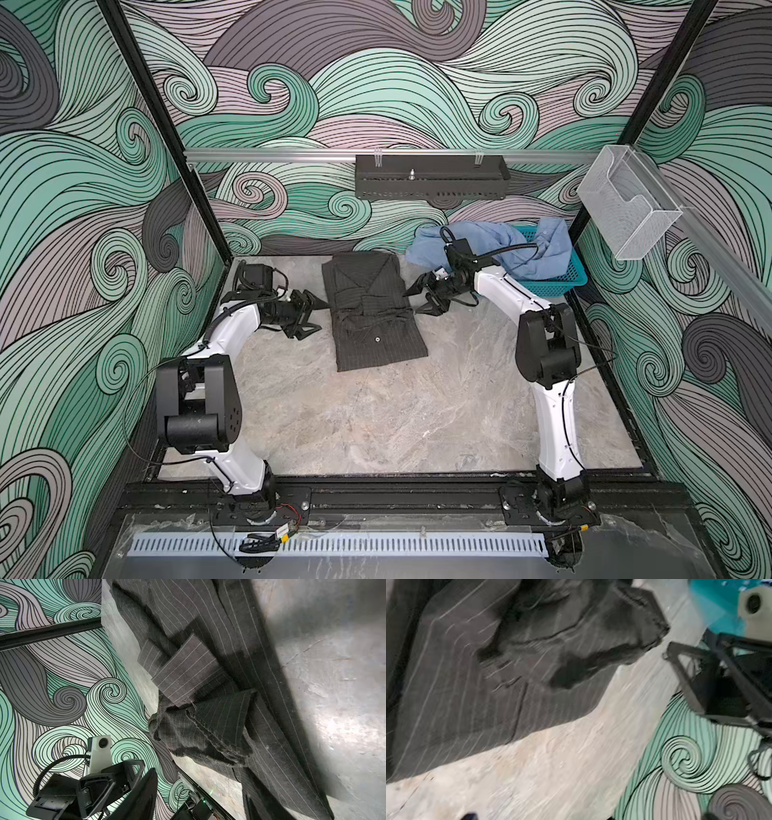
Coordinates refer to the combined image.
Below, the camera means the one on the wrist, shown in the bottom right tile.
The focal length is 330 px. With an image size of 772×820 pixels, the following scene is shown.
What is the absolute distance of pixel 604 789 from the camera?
713 millimetres

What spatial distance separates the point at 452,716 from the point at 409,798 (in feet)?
0.308

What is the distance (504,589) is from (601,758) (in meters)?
0.469

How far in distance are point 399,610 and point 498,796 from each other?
0.244 m

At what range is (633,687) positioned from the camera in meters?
0.557

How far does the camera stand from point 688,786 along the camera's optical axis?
878 millimetres

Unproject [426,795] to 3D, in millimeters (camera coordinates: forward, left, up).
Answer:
(282, 119, -67)

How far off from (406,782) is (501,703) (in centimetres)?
8.6

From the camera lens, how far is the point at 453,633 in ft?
0.560

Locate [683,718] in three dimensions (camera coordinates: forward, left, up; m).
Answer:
(0.884, -0.274, -0.042)

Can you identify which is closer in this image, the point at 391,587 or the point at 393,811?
the point at 391,587

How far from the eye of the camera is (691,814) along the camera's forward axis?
0.876m

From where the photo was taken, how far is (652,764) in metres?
0.917

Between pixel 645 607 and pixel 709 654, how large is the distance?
0.357 ft

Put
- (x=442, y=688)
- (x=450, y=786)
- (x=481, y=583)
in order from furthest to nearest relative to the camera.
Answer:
1. (x=450, y=786)
2. (x=442, y=688)
3. (x=481, y=583)

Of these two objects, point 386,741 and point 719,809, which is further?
point 719,809

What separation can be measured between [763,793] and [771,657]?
0.609m

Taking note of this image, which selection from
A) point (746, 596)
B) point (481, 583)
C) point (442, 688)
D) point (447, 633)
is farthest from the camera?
point (746, 596)

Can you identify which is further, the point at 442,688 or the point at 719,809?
the point at 719,809

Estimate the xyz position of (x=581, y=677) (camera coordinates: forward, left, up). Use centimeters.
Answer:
(22.6, -0.2, 1.5)

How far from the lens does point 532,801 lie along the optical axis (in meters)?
0.450

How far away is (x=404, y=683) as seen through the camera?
174 millimetres

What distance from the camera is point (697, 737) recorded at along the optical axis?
868mm
